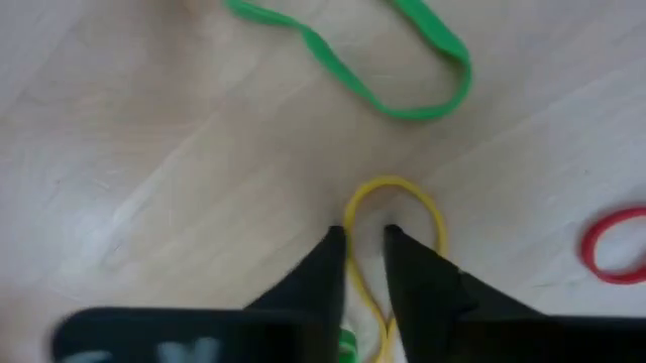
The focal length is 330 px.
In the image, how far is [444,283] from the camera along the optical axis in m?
0.067

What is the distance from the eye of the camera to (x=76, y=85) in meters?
0.087

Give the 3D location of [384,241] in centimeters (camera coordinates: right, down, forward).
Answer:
(1.6, 1.6, 9.1)

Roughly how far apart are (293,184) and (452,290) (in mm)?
46

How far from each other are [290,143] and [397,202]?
3.1cm

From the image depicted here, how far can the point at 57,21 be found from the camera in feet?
0.268

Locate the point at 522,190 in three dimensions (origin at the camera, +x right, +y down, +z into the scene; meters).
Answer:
(0.046, 0.001, 0.075)

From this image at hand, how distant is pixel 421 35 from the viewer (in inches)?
2.78

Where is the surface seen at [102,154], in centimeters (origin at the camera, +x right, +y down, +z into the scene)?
(-6.4, -0.9, 9.3)

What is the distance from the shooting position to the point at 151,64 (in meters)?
0.082

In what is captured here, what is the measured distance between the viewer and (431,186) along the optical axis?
7.8 cm

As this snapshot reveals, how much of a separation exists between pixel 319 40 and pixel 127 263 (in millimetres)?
90

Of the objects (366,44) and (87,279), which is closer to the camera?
(366,44)

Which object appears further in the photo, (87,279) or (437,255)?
(87,279)

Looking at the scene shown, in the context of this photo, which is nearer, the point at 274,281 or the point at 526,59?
the point at 526,59

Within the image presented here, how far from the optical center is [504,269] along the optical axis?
82mm

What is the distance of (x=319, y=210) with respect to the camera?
8.8 centimetres

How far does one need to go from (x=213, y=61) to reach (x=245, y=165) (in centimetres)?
2.7

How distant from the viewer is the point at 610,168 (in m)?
0.073

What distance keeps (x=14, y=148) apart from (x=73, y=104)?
0.027m

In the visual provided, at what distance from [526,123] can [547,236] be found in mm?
28
